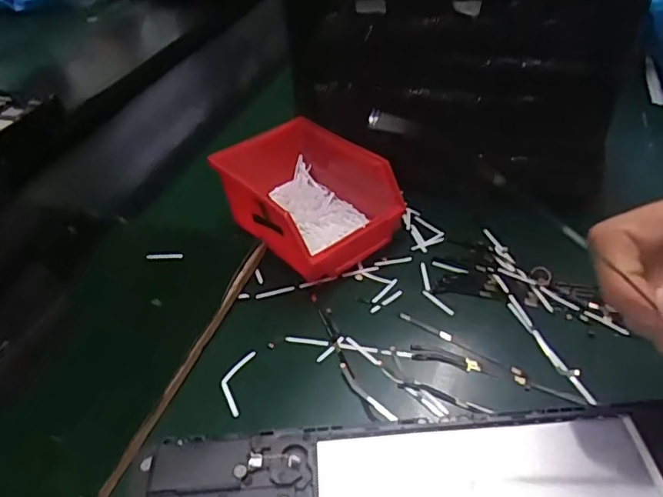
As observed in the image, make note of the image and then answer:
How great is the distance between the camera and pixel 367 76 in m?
0.46

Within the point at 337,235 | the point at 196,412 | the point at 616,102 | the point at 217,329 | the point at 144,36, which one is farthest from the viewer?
the point at 144,36

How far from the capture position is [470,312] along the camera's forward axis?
1.353 ft

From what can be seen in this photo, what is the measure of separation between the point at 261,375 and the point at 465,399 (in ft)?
0.46

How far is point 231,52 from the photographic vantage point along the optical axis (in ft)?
4.61

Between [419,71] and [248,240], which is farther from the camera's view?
[248,240]

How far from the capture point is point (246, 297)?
1.437 ft

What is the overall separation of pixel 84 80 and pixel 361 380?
1.28 metres

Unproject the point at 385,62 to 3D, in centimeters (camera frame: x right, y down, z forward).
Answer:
(4.4, -15.0, 43.6)

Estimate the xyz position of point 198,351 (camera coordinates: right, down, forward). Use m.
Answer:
(-0.096, 0.074, 0.389)

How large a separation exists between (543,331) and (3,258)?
0.38m

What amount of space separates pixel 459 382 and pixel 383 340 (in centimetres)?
6.1

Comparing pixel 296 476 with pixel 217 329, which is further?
pixel 217 329

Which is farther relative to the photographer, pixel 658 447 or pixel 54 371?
pixel 54 371

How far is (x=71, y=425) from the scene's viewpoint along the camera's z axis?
35.0 cm

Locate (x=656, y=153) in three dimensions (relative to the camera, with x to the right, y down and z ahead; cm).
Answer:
(41.0, -12.0, 68.2)

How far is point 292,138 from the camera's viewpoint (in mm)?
515

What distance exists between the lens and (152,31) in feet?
4.48

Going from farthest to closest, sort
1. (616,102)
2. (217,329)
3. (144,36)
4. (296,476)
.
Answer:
(144,36)
(616,102)
(217,329)
(296,476)

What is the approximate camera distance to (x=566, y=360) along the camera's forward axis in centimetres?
37.0

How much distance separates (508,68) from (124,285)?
350 millimetres

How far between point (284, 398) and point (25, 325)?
189 mm

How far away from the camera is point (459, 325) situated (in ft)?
1.32
